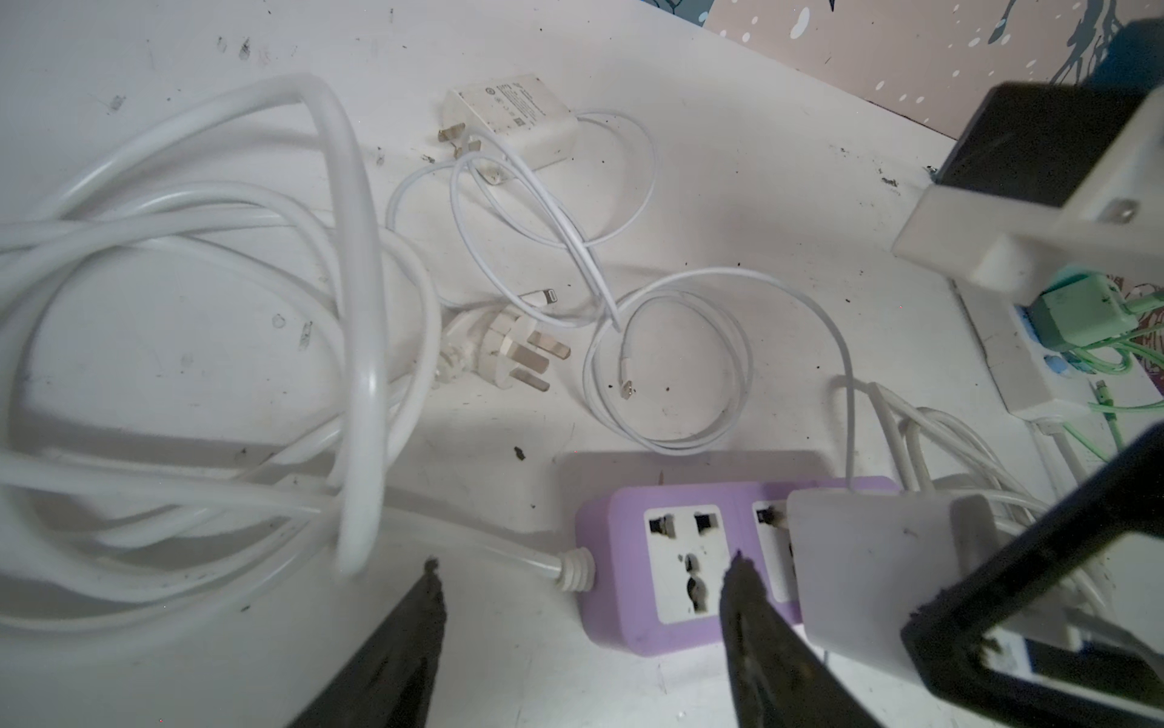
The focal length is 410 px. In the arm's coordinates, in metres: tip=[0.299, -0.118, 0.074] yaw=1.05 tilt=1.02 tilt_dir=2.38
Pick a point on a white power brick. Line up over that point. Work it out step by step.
White power brick: pixel (515, 107)
Spot straight below the gripper: (510, 595)
Gap right in the picture ≈ -0.020 m
Gap up in the picture ≈ 0.211 m
Picture right, in the arm's axes = (cos(yaw), sin(yaw)) = (cos(1.05), sin(1.05)) = (0.498, 0.867)
Picture up, in the arm's axes = (-sin(yaw), cos(yaw)) = (-0.867, 0.498)
Move = gap right × picture right + gap up × picture up = -0.020 × (0.498, 0.867) + 0.211 × (-0.867, 0.498) = (-0.193, 0.088) m
Goal = tip + move = (0.299, -0.118) + (-0.193, 0.088) = (0.106, -0.030) m
Length of the move = √((-0.193)² + 0.088²) = 0.212 m
Lined up before the move (within 0.02 m)? 0.212 ≥ 0.02, so no
